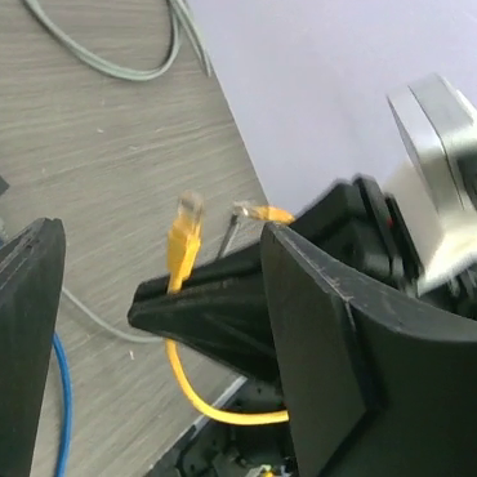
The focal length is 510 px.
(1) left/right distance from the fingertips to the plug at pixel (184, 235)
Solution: Right 0.8 cm.
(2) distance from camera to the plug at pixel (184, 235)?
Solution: 22.4 cm.
